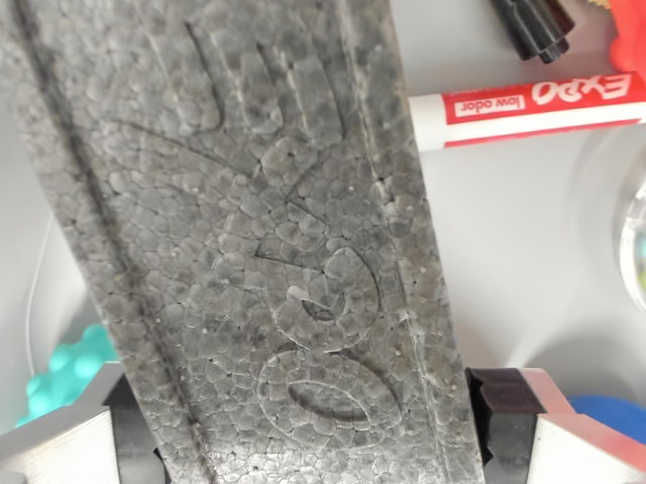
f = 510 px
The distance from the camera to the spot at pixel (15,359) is 19.6 centimeters.
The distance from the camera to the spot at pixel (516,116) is 16.7 centimeters.
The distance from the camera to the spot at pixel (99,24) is 6.4 centimeters.
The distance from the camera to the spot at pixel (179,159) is 7.1 centimeters.
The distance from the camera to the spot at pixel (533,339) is 21.0 centimeters.
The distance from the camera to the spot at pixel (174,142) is 7.0 centimeters.
